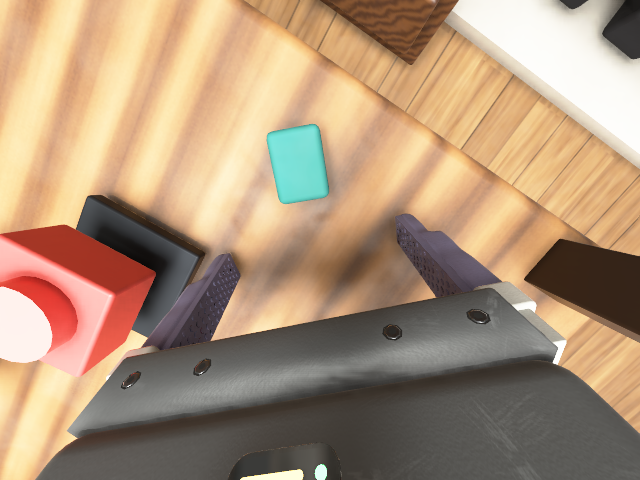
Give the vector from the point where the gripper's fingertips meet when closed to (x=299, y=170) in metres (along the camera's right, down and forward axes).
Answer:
(-0.007, -0.043, -0.028)

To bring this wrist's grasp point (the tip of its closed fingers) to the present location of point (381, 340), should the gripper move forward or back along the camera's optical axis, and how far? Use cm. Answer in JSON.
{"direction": "back", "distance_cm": 9.8}

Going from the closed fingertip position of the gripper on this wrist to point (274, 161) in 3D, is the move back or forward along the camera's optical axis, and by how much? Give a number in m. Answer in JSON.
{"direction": "back", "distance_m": 0.029}

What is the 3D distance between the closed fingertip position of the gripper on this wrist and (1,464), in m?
0.36

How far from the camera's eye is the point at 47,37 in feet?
0.43

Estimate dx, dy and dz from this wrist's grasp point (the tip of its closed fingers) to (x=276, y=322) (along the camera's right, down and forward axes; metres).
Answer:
(-0.028, 0.057, 0.017)

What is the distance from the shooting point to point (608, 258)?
0.12 m

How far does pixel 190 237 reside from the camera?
15.6 centimetres

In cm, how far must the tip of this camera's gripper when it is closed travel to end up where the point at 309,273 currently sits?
2.0

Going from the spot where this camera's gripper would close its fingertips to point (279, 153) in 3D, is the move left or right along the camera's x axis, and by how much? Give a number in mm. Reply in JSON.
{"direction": "left", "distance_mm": 18}

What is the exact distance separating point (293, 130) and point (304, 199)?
0.120 feet

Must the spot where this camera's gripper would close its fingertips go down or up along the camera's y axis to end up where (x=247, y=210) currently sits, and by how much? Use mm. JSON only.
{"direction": "up", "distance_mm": 25}

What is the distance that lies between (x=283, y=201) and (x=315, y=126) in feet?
0.14

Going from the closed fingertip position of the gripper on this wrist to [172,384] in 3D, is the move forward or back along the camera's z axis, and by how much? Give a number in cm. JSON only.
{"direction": "back", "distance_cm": 9.5}

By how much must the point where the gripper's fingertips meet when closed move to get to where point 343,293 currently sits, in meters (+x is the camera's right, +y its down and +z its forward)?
(0.021, 0.033, 0.010)

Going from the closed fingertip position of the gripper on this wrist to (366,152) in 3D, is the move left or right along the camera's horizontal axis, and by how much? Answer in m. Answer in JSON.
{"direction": "right", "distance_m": 0.033}

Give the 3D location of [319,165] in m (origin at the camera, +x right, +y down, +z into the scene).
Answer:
(0.000, -0.041, 0.124)

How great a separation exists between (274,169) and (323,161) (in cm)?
2.7

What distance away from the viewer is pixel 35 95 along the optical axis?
0.14 metres

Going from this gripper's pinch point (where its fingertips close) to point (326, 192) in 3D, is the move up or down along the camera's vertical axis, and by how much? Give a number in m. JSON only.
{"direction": "up", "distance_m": 0.032}
